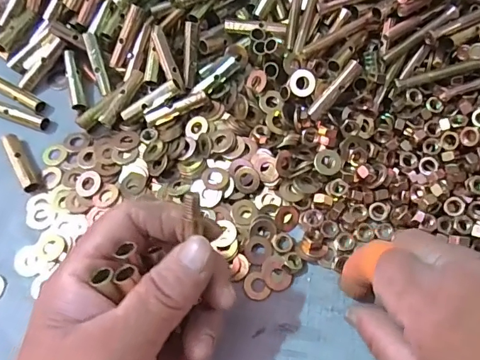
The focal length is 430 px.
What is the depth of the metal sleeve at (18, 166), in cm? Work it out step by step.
Opposite edges: (8, 134), (34, 191)
True size ≈ 4.0 cm
Apparent size = sqrt((34 - 8)^2 + (191 - 134)^2) = 63 px
Depth = focal length * true size / apparent size = 430 * 4.0 / 63 = 27.3 cm
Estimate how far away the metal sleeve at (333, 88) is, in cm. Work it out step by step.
Opposite edges: (359, 63), (310, 117)
True size ≈ 4.5 cm
Apparent size = sqrt((359 - 310)^2 + (117 - 63)^2) = 73 px
Depth = focal length * true size / apparent size = 430 * 4.5 / 73 = 26.5 cm
